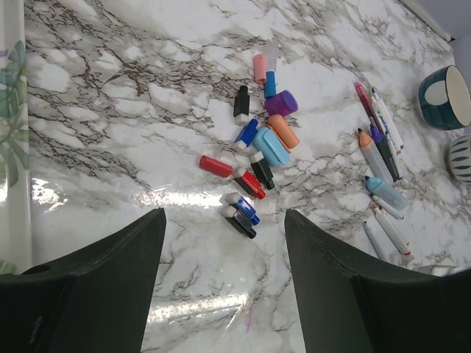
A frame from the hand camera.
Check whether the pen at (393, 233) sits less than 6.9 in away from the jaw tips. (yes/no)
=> No.
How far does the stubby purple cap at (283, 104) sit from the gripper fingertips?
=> The distance separating the stubby purple cap at (283, 104) from the fingertips is 7.6 in.
